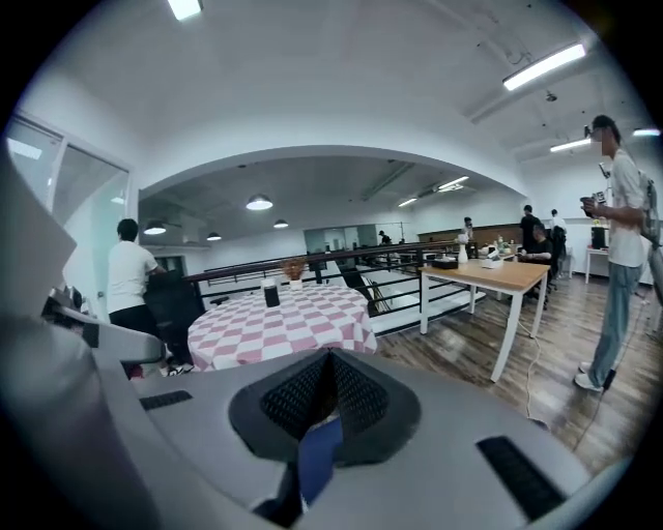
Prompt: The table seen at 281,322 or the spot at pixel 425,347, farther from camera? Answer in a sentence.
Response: From the camera's viewpoint, the farther of the table seen at 281,322 and the spot at pixel 425,347 is the spot at pixel 425,347.

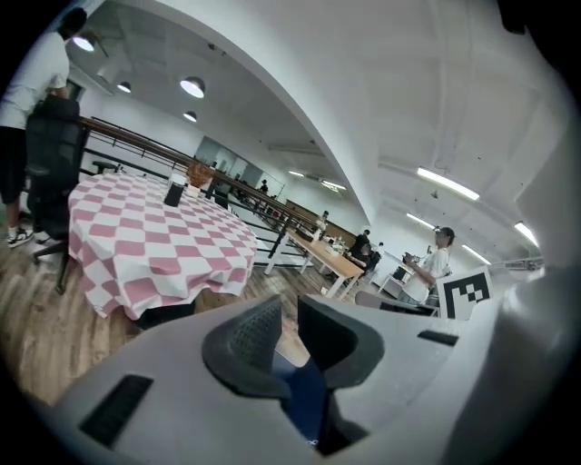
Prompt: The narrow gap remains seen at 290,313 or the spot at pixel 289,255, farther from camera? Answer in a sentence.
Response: From the camera's viewpoint, the farther of the narrow gap remains seen at 290,313 and the spot at pixel 289,255 is the spot at pixel 289,255.

